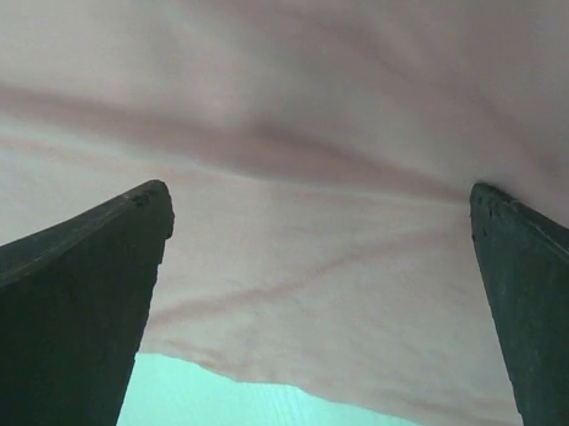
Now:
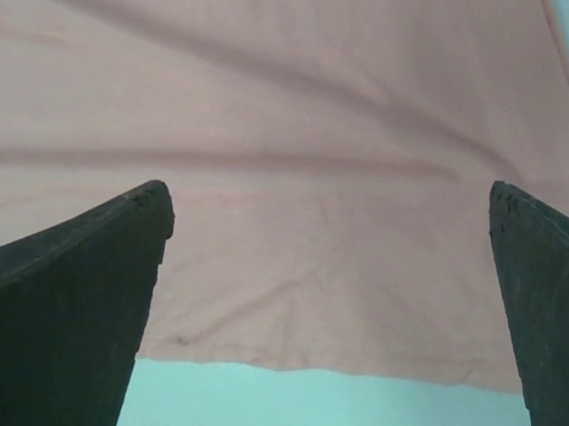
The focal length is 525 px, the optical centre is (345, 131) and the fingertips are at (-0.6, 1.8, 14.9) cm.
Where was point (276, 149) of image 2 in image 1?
[264, 126]
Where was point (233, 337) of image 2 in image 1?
[180, 335]
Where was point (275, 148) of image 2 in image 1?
[263, 124]
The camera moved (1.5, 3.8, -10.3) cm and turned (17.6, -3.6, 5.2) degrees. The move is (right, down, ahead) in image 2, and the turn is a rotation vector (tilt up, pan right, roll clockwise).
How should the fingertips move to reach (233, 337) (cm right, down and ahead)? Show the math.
Same point in image 1: (180, 335)
Lens distortion: small
Corrected for the turn = (180, 335) rotated by (-17.6, 3.6, -5.2) degrees = (218, 564)
Shift in y = 564 - 337 = 227 px
Pixels from centre = 564 - 131 = 433 px
Depth = (focal length * move down - pixels from centre * move ahead) / shift = (525 * 3.8 - 433 * (-10.3)) / 227 = (1995 - (-4459.9)) / 227 = 6454.9 / 227 = 28.4 cm
Right of the camera = (x - centre x) * depth / focal length = (233 - 345) * 28.4 / 525 = -6.1 cm
Down from the camera = (y - centre y) * depth / focal length = (337 - 131) * 28.4 / 525 = 11.1 cm
Offset = (right, down, depth) - fingertips = (-6.1, 11.1, 28.4) - (-0.6, 1.8, 14.9) = (-5.5, 9.3, 13.5) cm
Would the fingertips close on that exact spot? no
